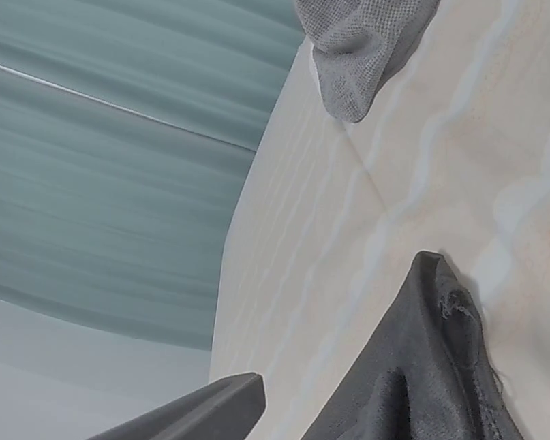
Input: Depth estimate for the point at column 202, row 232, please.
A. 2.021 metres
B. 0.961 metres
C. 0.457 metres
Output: A
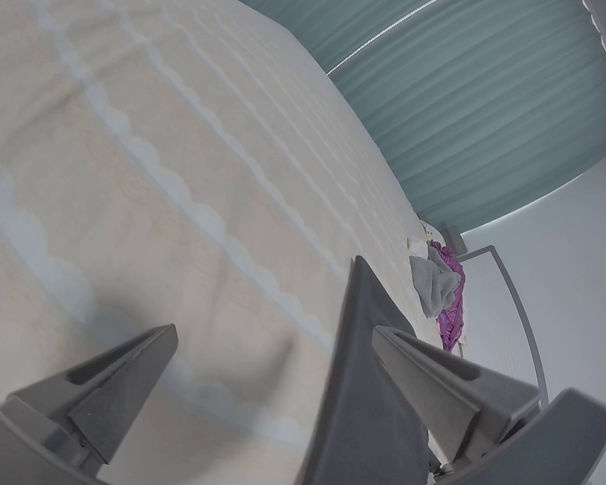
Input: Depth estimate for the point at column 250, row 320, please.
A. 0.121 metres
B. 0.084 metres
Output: A
